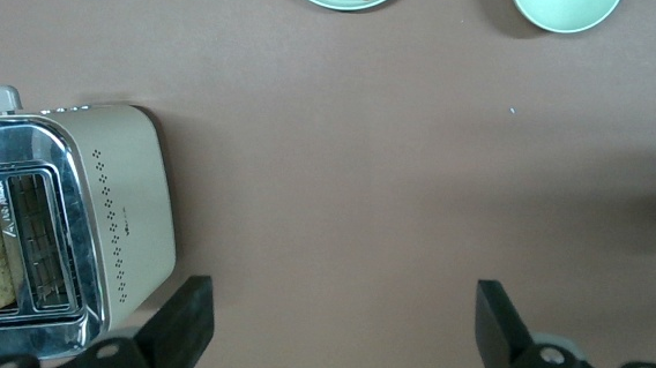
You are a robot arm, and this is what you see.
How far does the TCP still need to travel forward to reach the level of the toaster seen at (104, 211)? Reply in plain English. That'd be 28.9 centimetres.
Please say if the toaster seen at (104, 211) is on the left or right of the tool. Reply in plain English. Confirmed: left.
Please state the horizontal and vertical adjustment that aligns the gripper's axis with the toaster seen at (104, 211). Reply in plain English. Move 26.6 centimetres to the left and 4.2 centimetres down.
